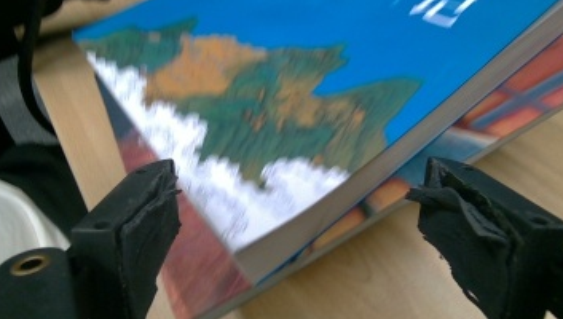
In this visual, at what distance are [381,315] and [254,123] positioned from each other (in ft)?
0.408

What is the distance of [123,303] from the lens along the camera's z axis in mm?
67

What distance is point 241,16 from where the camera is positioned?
18.1 cm

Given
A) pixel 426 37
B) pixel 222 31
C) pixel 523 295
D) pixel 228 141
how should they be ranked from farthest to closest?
pixel 222 31
pixel 426 37
pixel 228 141
pixel 523 295

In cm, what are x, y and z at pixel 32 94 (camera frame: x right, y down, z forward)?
(-24.8, -6.4, 33.3)

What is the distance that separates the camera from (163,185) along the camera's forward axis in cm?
8.9

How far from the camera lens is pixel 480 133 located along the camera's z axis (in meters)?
0.162

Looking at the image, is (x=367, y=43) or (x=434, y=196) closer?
(x=434, y=196)

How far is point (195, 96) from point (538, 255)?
0.417ft

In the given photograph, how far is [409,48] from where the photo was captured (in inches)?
6.00

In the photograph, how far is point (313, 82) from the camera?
147 millimetres

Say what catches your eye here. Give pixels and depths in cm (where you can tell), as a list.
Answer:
- blue book [275,82]: 15.0 cm
- red-and-blue book [195,281]

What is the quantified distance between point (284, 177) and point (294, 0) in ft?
0.364

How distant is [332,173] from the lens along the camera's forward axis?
0.121 meters

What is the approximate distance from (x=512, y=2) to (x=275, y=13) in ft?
0.365

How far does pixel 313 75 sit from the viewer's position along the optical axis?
150 millimetres

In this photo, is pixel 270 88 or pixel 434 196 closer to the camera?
pixel 434 196

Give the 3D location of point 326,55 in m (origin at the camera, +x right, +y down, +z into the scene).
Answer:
(0.020, -0.047, 0.156)
